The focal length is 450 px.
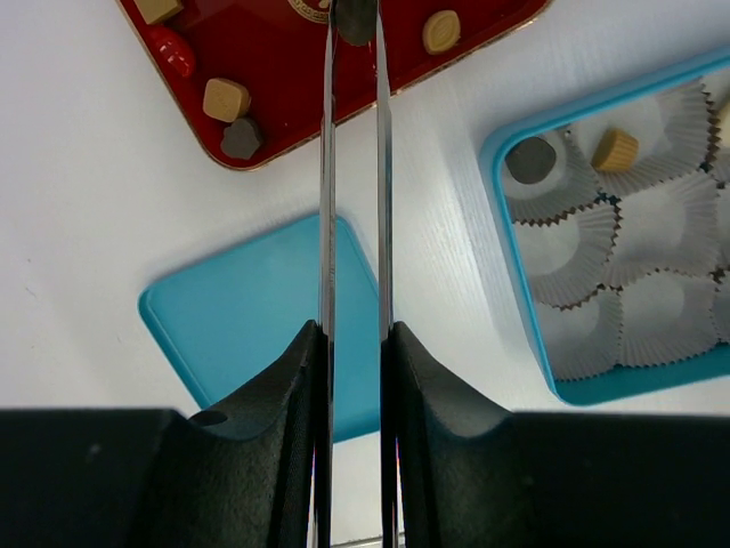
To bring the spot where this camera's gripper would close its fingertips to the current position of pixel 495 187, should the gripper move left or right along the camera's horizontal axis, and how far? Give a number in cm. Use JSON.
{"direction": "right", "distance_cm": 7.5}

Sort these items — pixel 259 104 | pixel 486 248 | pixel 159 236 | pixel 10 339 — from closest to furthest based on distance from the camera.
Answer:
pixel 259 104 → pixel 486 248 → pixel 159 236 → pixel 10 339

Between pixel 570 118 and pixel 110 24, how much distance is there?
291 millimetres

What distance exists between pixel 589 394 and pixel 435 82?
9.03 inches

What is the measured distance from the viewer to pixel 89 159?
32.3cm

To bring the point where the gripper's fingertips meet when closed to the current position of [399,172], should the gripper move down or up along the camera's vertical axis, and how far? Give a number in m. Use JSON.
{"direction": "up", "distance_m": 0.088}

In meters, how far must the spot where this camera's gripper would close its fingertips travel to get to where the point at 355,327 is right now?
0.20

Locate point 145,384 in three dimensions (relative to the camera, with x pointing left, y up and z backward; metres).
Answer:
(0.195, -0.095, -0.393)

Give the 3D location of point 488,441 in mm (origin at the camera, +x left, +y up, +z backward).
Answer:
(-12, -16, -43)

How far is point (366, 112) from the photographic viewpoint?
292 mm

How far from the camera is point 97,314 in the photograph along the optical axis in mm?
372

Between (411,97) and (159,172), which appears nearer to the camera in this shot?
(411,97)

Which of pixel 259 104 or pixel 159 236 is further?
pixel 159 236

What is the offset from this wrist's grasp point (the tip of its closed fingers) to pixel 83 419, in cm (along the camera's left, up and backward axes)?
(1.8, 0.7, 11.5)

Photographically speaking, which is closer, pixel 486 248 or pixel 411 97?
pixel 411 97

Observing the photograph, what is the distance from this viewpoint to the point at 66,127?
316 millimetres

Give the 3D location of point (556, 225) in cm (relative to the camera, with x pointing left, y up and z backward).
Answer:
(-12.8, 3.4, -30.0)

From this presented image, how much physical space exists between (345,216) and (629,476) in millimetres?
295

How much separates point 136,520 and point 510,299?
322 mm

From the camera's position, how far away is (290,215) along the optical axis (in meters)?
0.32

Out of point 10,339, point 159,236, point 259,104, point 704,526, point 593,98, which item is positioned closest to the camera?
point 704,526

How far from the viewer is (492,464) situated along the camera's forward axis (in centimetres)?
4.6

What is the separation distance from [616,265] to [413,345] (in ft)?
0.74

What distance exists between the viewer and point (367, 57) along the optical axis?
0.28 metres

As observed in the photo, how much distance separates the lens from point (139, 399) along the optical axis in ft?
1.31

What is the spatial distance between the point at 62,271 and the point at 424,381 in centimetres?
37.1

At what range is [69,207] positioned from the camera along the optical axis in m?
0.34
